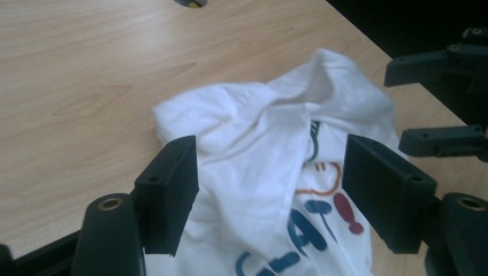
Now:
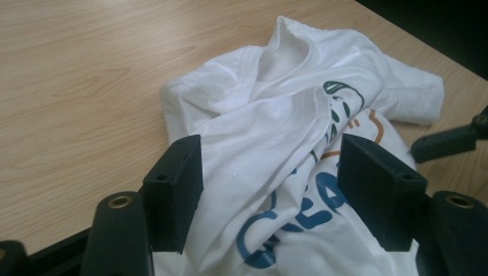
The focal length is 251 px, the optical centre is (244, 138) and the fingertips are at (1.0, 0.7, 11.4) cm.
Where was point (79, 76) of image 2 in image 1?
[79, 92]
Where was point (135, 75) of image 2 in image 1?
[136, 94]
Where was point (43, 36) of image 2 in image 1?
[37, 42]
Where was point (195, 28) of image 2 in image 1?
[196, 41]
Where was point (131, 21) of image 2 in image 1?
[131, 29]
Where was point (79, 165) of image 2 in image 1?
[85, 192]
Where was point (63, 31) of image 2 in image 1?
[59, 37]
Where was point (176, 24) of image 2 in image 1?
[178, 36]
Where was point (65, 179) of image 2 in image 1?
[71, 208]
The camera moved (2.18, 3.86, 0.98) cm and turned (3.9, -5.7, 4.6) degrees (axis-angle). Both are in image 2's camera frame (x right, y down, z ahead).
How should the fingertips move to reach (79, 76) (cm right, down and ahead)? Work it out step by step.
Same point in image 1: (79, 92)
Lens distortion: small
Corrected for the turn = (79, 92) rotated by (-3.9, 5.7, -4.6) degrees = (112, 123)
Shift in y = 123 - 76 = 47 px
Pixels from centre = 123 - 138 = -15 px
Depth = (focal length · move down - pixels from centre · move ahead) / shift = (251 · 3.86 - (-15) · 0.98) / 47 = (968.86 - (-14.7)) / 47 = 983.56 / 47 = 20.9 cm
Right of the camera ≈ -13.9 cm
Down from the camera ≈ -5.2 cm
Offset = (right, down, depth) - fingertips = (-13.9, -5.2, 20.9) - (1.0, 0.7, 11.4) = (-14.9, -5.9, 9.5) cm
Is that point where the fingertips would close? no
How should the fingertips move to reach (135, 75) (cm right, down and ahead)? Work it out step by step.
Same point in image 1: (136, 94)
Lens distortion: small
Corrected for the turn = (136, 94) rotated by (-3.9, 5.7, -4.6) degrees = (163, 120)
Shift in y = 120 - 75 = 45 px
Pixels from centre = 120 - 138 = -18 px
Depth = (focal length · move down - pixels from centre · move ahead) / shift = (251 · 3.86 - (-18) · 0.98) / 45 = (968.86 - (-17.64)) / 45 = 986.5 / 45 = 21.9 cm
Right of the camera = (x - centre x) · depth / focal length = (135 - 244) · 21.9 / 251 = -9.5 cm
Down from the camera = (y - centre y) · depth / focal length = (75 - 138) · 21.9 / 251 = -5.5 cm
Offset = (right, down, depth) - fingertips = (-9.5, -5.5, 21.9) - (1.0, 0.7, 11.4) = (-10.5, -6.2, 10.5) cm
Is that point where the fingertips would close? no
